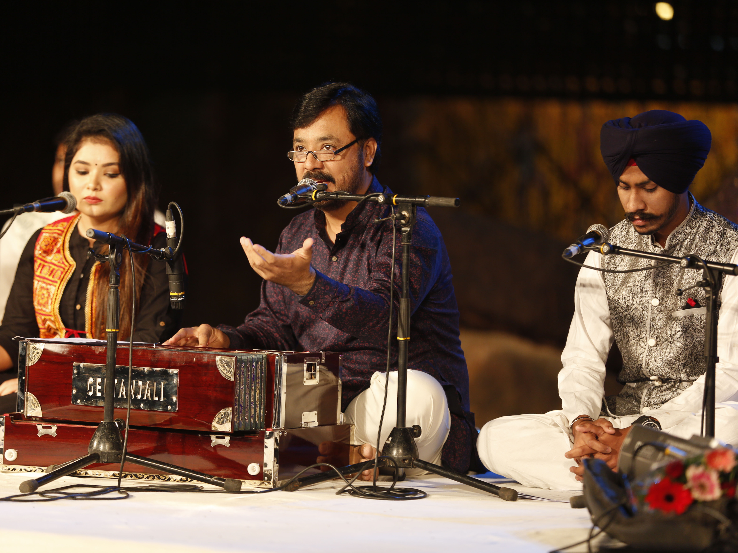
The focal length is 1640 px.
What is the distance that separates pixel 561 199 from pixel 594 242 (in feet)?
44.5

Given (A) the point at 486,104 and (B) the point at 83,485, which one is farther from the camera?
(A) the point at 486,104

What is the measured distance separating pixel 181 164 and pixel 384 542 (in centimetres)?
1217

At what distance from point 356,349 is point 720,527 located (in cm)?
327

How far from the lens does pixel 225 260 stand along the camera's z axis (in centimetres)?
1631

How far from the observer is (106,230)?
7.83m

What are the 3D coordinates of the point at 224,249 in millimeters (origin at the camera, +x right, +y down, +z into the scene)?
(-1444, -273, 16360)

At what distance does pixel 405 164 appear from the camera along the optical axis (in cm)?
1921

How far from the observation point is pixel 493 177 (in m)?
19.4

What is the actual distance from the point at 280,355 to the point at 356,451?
0.96 meters

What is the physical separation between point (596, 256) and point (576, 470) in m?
1.05

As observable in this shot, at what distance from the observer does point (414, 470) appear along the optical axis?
6.56 metres

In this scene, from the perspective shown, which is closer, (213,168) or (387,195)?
(387,195)

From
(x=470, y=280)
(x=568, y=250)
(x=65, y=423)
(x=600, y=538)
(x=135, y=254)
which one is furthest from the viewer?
(x=470, y=280)

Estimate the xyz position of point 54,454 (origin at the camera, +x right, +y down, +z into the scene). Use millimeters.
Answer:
(-1178, 665, 6128)

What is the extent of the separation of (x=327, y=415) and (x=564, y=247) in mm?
10280

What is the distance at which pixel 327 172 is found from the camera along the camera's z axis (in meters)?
6.94

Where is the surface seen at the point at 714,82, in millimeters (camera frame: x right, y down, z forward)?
(2541, -1427, 12090)

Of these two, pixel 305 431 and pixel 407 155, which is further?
pixel 407 155

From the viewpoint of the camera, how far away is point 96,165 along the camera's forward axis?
304 inches

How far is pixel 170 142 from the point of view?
1593 centimetres

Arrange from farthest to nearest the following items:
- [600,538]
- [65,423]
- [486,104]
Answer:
[486,104] → [65,423] → [600,538]

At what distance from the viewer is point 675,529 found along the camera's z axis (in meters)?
3.76
